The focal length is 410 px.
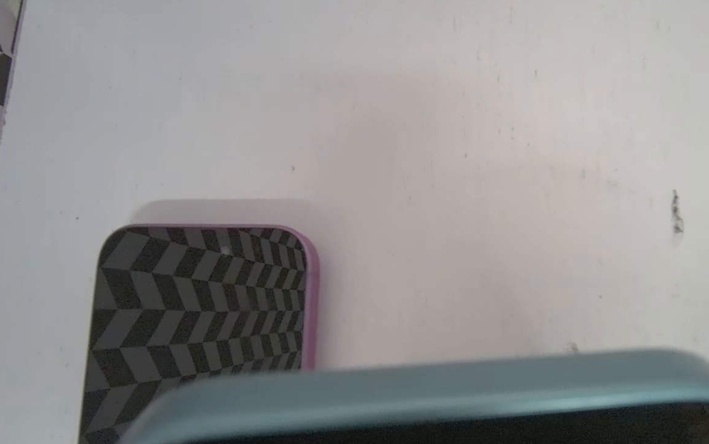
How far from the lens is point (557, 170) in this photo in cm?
12.8

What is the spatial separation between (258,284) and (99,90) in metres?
0.110

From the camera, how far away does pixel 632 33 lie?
133 millimetres

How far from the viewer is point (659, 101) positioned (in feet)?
0.407

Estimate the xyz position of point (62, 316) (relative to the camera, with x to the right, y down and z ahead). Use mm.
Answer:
(-103, 34, 171)

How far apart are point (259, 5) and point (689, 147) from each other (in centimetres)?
16.3

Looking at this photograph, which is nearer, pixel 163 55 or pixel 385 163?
pixel 385 163

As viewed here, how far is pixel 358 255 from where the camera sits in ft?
0.461

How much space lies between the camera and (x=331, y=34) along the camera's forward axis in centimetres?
16.7

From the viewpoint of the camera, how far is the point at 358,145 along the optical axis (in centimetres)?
15.1

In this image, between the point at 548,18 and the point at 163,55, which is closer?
the point at 548,18

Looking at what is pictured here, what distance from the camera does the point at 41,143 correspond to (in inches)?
7.65

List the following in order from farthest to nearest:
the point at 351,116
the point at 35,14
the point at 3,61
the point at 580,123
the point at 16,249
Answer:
1. the point at 3,61
2. the point at 35,14
3. the point at 16,249
4. the point at 351,116
5. the point at 580,123

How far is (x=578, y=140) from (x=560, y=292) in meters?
0.048

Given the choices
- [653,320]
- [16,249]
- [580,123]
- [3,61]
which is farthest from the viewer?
[3,61]

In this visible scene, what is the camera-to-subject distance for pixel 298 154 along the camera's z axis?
15.7 cm

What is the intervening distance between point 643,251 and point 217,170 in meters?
0.149

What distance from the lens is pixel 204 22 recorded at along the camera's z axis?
7.31 inches

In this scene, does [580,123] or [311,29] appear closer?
[580,123]

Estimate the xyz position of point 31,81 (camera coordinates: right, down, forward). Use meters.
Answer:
(-0.126, -0.050, 0.204)

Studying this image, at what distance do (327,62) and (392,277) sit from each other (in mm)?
80

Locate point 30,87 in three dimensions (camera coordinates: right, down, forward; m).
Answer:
(-0.126, -0.048, 0.204)

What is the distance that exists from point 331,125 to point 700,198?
0.125 m
